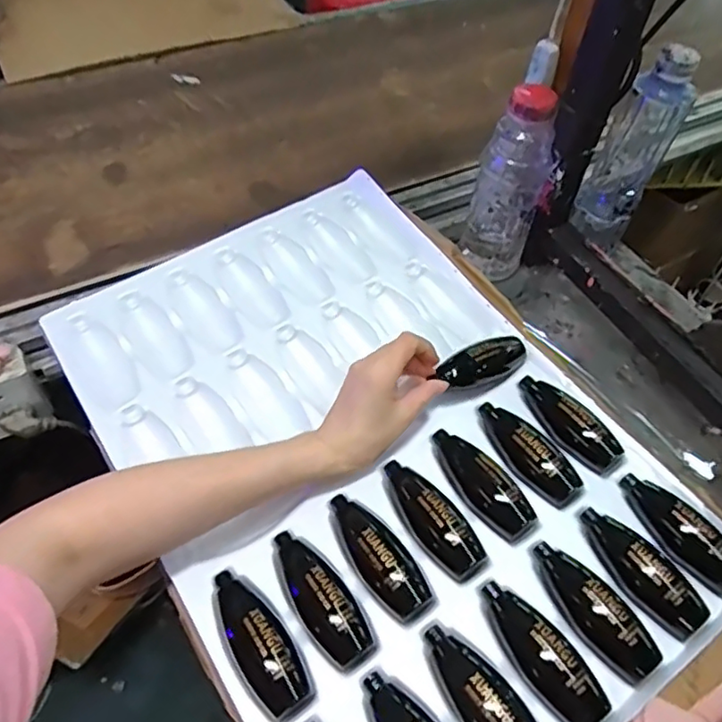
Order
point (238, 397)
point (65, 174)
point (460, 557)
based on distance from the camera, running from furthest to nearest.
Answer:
point (65, 174)
point (238, 397)
point (460, 557)

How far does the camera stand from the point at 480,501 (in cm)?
52.7

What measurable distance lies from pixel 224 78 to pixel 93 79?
193 mm

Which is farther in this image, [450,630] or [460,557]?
[460,557]

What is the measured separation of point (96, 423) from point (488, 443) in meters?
0.330

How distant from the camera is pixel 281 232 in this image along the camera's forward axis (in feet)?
2.131

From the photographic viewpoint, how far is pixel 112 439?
519mm

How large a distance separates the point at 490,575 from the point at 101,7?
1.272 meters

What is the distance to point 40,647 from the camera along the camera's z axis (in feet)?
0.967

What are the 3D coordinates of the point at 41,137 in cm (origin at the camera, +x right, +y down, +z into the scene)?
(-43.8, -30.7, 84.6)

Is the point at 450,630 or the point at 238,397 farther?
the point at 238,397

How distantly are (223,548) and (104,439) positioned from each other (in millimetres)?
144

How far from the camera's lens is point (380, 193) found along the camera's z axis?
67.0cm

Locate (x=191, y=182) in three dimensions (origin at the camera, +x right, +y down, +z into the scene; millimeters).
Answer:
(-220, -232, 801)

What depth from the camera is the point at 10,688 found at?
268 millimetres

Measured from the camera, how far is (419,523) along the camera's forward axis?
509mm

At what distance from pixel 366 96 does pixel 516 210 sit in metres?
0.430

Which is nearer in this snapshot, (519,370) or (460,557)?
(460,557)

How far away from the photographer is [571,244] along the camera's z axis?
62.5cm

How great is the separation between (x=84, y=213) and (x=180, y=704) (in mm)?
922

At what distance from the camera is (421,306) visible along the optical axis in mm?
608

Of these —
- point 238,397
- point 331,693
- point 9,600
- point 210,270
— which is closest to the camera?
point 9,600

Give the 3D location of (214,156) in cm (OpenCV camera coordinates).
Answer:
(-19.5, -27.3, 82.4)
